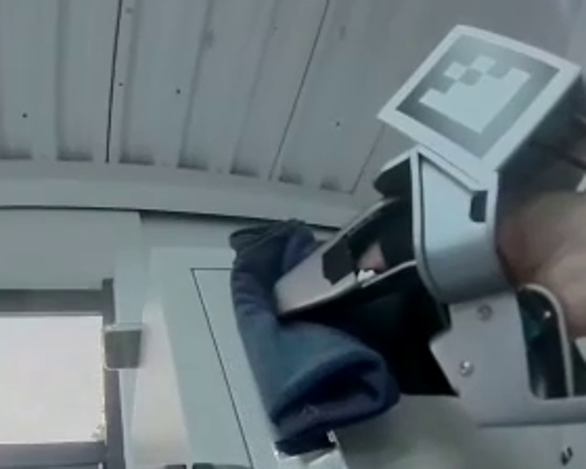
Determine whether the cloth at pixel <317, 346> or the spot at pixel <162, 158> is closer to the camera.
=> the cloth at pixel <317, 346>
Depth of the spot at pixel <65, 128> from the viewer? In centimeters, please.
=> 99.0 centimeters
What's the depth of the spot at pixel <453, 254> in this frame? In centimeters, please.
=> 11.5 centimeters
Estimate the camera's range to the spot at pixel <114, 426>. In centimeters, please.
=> 62.3 centimeters
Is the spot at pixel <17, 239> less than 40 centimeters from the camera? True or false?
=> false
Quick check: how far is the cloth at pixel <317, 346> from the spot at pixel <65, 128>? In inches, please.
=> 50.1 inches
